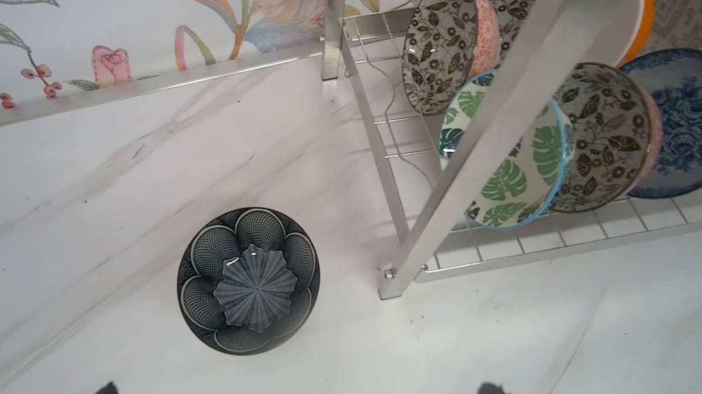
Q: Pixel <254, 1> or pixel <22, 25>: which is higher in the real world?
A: Pixel <22, 25>.
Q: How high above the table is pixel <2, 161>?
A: 0.0 centimetres.
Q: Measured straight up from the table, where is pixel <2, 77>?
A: 2.2 centimetres.
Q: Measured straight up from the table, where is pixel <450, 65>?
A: 5.0 centimetres.
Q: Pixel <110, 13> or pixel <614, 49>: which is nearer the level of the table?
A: Pixel <110, 13>.
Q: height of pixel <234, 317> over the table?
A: 1.8 centimetres.
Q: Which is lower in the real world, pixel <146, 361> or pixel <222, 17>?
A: Pixel <146, 361>.
